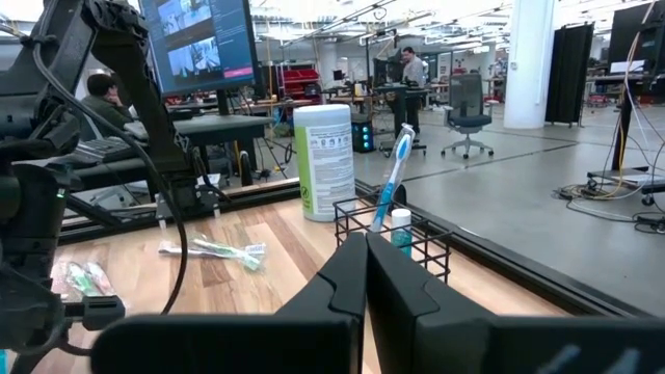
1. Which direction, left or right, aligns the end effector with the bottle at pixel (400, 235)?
right
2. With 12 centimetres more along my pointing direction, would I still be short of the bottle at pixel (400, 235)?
Yes.
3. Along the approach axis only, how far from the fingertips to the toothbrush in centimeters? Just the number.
30.9
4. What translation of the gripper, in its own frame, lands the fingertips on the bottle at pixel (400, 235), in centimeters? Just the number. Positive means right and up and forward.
[7.0, -14.1, 26.2]
